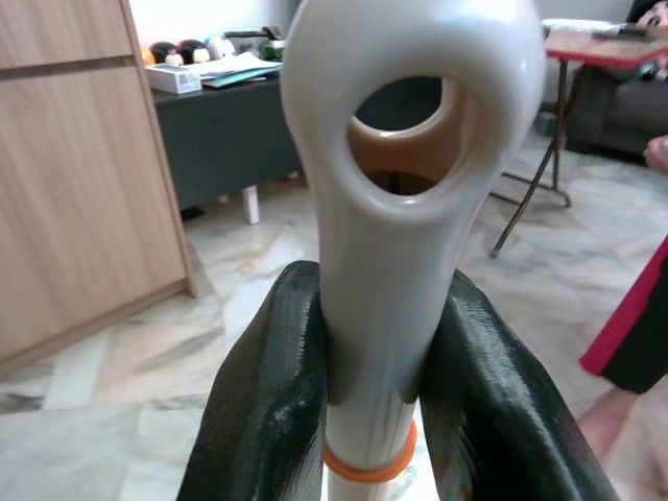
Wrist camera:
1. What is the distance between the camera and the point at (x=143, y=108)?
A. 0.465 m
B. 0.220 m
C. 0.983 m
C
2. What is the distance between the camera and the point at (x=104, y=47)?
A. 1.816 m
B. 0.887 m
B
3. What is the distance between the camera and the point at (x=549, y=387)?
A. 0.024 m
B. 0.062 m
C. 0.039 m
B
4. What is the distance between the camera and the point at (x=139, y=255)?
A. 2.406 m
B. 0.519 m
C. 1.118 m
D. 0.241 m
C
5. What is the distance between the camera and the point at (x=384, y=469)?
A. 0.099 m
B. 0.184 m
A
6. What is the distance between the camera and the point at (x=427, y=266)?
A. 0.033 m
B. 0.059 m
B
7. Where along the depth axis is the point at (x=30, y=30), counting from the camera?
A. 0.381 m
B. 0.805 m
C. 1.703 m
B
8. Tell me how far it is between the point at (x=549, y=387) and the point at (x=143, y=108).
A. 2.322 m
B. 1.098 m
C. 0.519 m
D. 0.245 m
B
